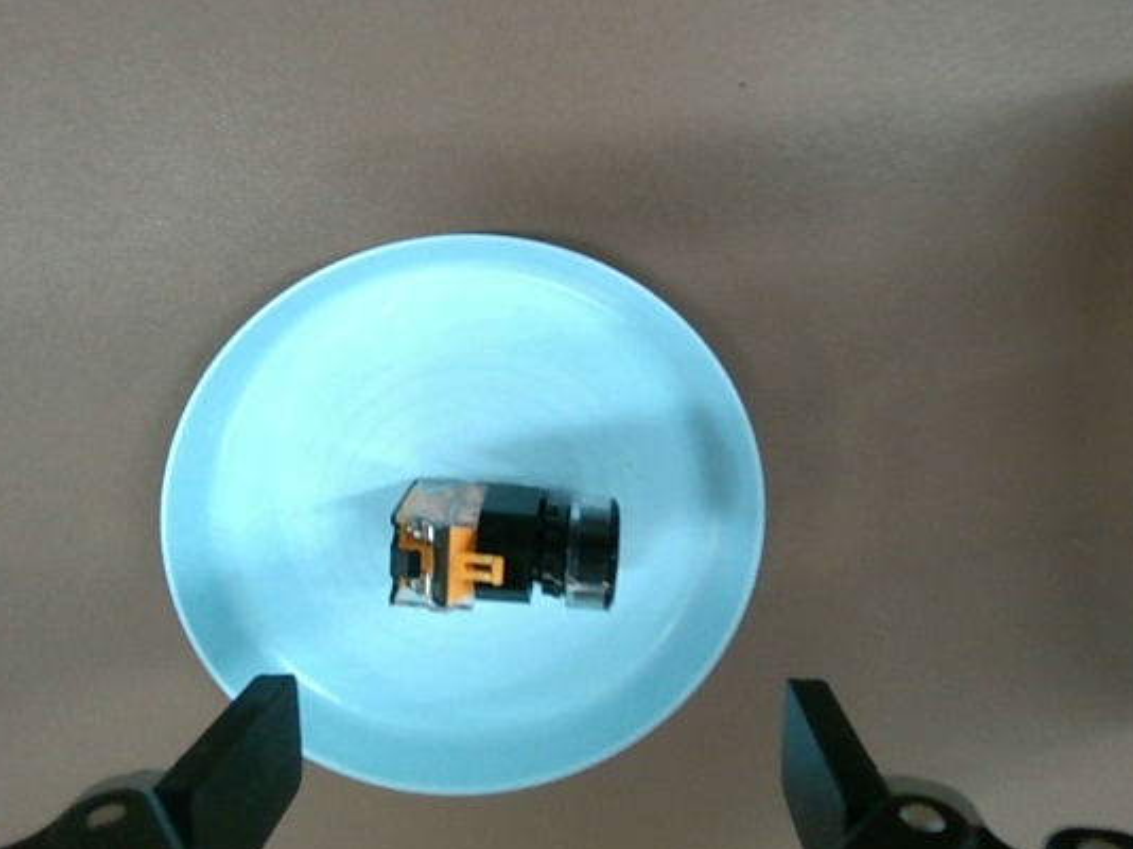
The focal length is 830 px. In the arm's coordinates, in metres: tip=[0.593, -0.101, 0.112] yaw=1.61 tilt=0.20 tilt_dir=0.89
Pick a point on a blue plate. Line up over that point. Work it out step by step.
Blue plate: at (489, 359)
Where the gripper would land: (516, 571)
Offset right in the image ≈ -0.005 m
Offset up in the image ≈ 0.056 m
Image right, in the arm's axes = (cos(yaw), sin(yaw)) = (cos(1.61), sin(1.61)) = (-0.039, 0.999)
Image up, in the arm's axes = (-sin(yaw), cos(yaw)) = (-0.999, -0.039)
Move = offset right × image right + offset up × image up = -0.005 × (-0.039, 0.999) + 0.056 × (-0.999, -0.039) = (-0.056, -0.007) m
New position = tip + move = (0.593, -0.101) + (-0.056, -0.007) = (0.537, -0.108) m
Distance to move = √((-0.056)² + (-0.007)²) = 0.056 m
Lined up to begin with (within 0.02 m)? 0.056 ≥ 0.02, so no
